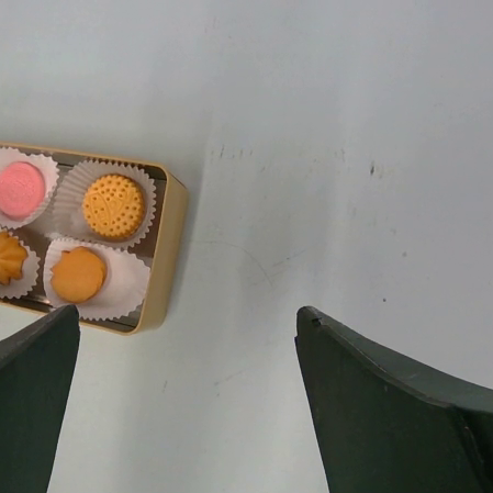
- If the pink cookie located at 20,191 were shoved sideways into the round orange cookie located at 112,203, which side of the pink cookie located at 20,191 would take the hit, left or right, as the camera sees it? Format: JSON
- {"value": "right"}
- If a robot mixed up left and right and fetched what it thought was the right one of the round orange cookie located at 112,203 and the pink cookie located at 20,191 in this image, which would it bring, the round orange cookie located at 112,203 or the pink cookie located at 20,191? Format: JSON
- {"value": "the pink cookie"}
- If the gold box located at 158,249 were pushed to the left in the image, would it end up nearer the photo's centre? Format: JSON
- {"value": "no"}
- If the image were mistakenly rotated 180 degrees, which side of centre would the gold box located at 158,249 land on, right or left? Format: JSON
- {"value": "right"}
